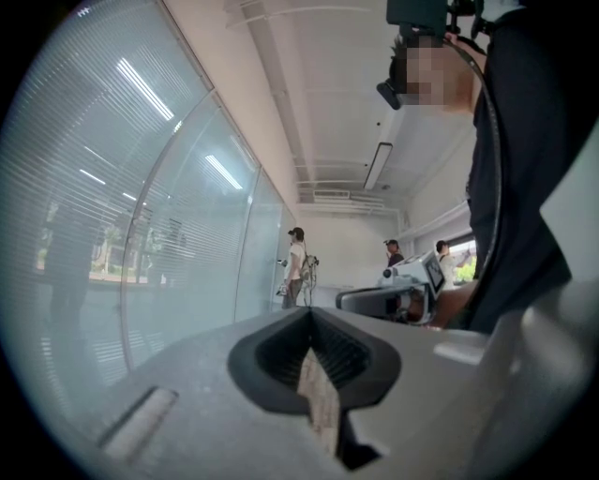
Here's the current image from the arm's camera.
- From where this photo was taken, how far away is pixel (x=333, y=302), in m? Round it.
= 2.9
- How far away does pixel (x=298, y=145) sit from the point where this was shot, in m? Round it.
= 2.5
- Could you estimate how much farther pixel (x=335, y=262) is from the camera than pixel (x=208, y=323), in m? Round it.
= 2.3
